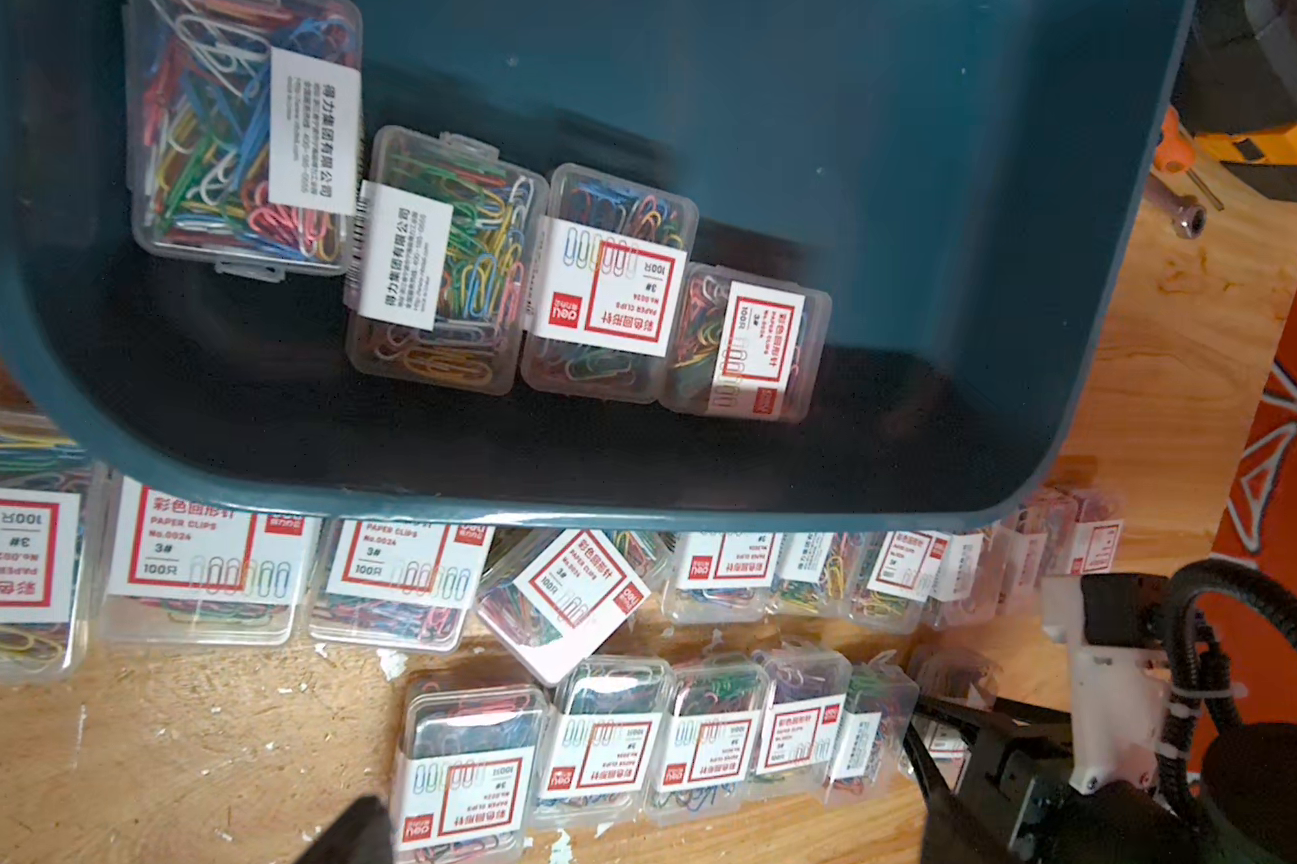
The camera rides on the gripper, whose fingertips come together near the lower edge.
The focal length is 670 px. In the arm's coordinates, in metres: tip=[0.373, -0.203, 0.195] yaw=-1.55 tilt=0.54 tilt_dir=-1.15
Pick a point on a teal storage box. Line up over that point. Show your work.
Teal storage box: at (827, 76)
Going straight down, the gripper lands at: (423, 480)
Gap right in the picture ≈ 0.168 m
Gap up in the picture ≈ 0.138 m
Picture right, in the arm's axes = (cos(yaw), sin(yaw)) = (cos(-1.55), sin(-1.55)) = (0.021, -1.000)
Picture up, in the arm's axes = (-sin(yaw), cos(yaw)) = (1.000, 0.021)
Move = gap right · picture right + gap up · picture up = 0.168 · (0.021, -1.000) + 0.138 · (1.000, 0.021) = (0.142, -0.165) m
Goal = tip + move = (0.373, -0.203) + (0.142, -0.165) = (0.515, -0.368) m
Length of the move = √(0.142² + (-0.165)²) = 0.218 m
Lined up already (within 0.02 m)? 0.218 ≥ 0.02, so no
